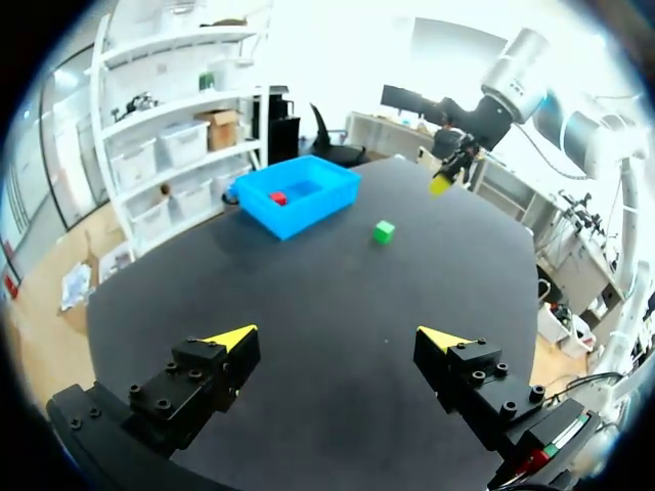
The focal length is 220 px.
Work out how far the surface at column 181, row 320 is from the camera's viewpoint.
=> Approx. 9.3 inches.
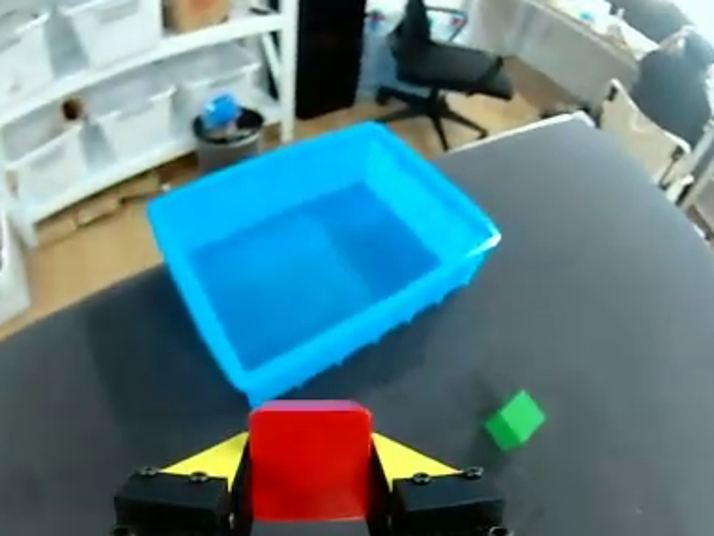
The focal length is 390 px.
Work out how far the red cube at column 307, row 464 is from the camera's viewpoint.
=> Approx. 3.6 inches.
